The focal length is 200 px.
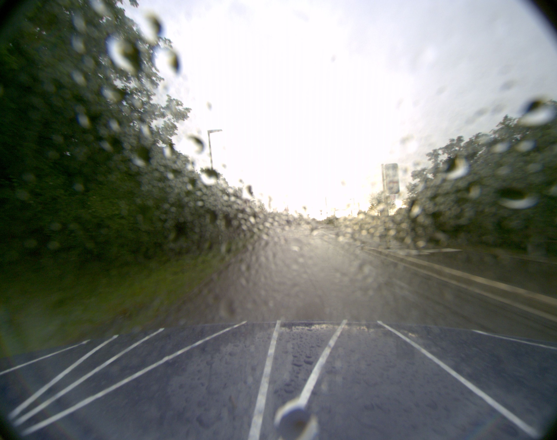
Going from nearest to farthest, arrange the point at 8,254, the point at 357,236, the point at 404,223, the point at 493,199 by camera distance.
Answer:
the point at 8,254 < the point at 493,199 < the point at 404,223 < the point at 357,236

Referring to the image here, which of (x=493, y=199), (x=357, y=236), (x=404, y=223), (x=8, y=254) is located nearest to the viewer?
(x=8, y=254)

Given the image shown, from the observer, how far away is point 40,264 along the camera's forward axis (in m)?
5.05

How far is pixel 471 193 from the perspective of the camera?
720cm

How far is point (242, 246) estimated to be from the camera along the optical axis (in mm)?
10467

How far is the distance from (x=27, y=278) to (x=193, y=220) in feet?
15.9

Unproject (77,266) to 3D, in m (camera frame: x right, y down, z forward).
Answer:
(-5.47, 1.20, 5.29)

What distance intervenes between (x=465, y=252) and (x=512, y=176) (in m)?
2.88

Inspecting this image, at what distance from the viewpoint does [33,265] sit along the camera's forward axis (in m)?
5.18

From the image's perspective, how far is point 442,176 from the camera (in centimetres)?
952

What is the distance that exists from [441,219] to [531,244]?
109 inches

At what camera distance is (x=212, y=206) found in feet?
31.0

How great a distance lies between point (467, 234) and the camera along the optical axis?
808 centimetres

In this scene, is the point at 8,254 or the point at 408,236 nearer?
the point at 8,254

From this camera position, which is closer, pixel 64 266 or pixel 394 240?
pixel 64 266

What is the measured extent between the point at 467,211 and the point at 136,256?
40.6ft

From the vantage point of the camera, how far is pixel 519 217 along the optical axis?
6146 millimetres

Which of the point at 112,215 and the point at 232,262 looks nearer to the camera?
the point at 112,215

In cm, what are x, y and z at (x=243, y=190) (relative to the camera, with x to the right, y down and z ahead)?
(-556, -492, 2990)

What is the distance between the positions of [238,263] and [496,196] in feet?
30.5

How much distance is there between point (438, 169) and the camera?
9944mm

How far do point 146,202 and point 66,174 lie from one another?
321 centimetres

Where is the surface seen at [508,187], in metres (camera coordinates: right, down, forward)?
(7.43, -1.13, 6.35)
